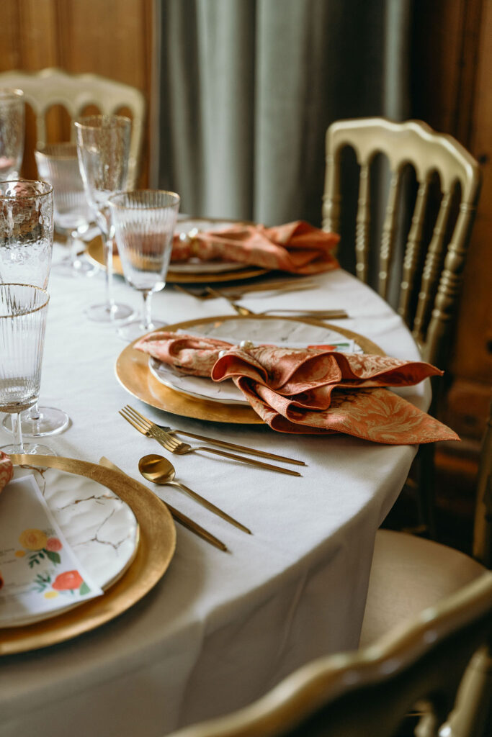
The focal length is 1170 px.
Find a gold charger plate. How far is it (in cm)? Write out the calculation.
Location: (194, 405)
Edge pixels: (126, 390), (374, 343)
Span in the image = sqrt((374 - 126)**2 + (390 - 343)**2) = 252 px
True span ~ 28.2 cm
Depth = focal length * true span / span in the image = 1170 * 28.2 / 252 = 130.9 cm
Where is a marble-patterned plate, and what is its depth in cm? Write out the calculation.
Location: (256, 336)
Edge pixels: (158, 380), (351, 339)
Span in the image = sqrt((351 - 158)**2 + (380 - 339)**2) = 197 px
True span ~ 24.7 cm
Depth = focal length * true span / span in the image = 1170 * 24.7 / 197 = 146.7 cm
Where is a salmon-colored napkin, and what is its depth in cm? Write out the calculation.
Location: (312, 387)
Edge pixels: (135, 345), (456, 435)
Span in the image = sqrt((456 - 135)**2 + (435 - 345)**2) = 333 px
True span ~ 36.2 cm
Depth = focal length * true span / span in the image = 1170 * 36.2 / 333 = 127.2 cm
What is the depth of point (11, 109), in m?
1.842
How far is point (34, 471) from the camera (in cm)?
114.1
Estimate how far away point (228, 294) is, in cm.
167.3
